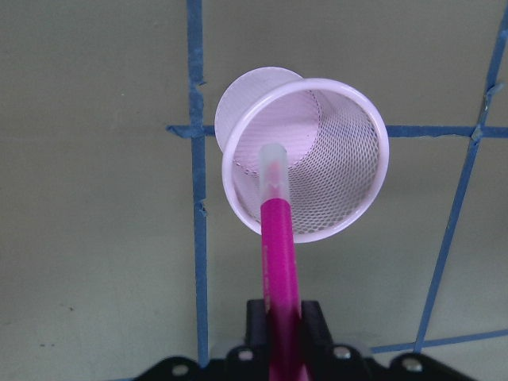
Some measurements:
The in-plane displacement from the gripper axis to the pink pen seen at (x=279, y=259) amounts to 0.1 centimetres left and 2.6 centimetres up.
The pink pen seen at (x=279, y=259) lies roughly 2.7 centimetres from the fingertips.
